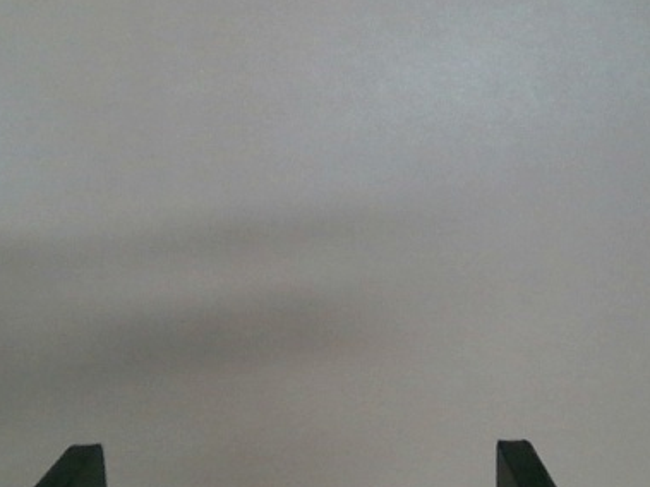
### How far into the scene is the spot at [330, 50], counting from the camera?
~57.7 cm

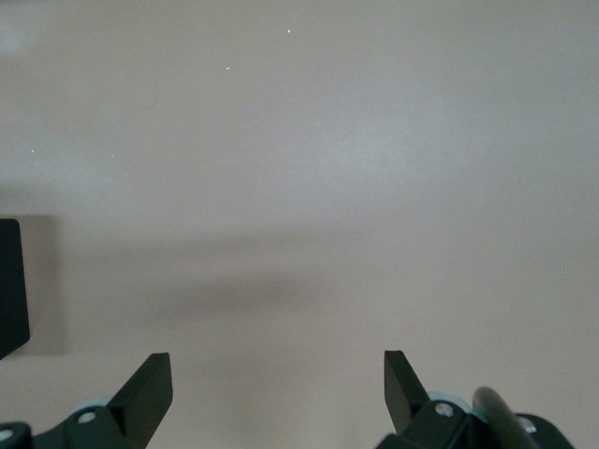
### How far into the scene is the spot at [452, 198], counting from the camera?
~59.1 cm

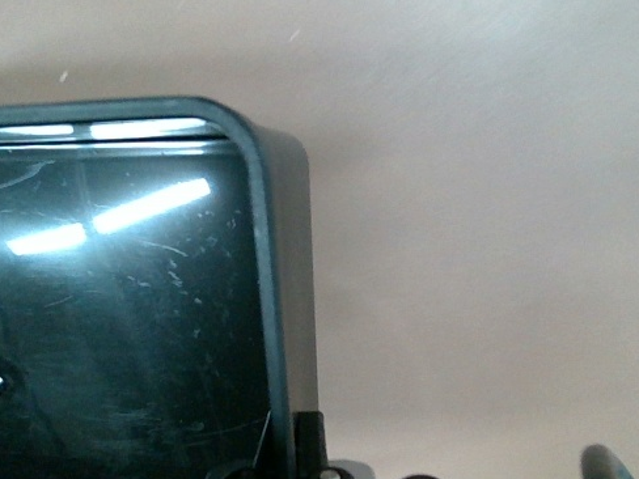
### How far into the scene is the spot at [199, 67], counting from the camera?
~29.7 cm

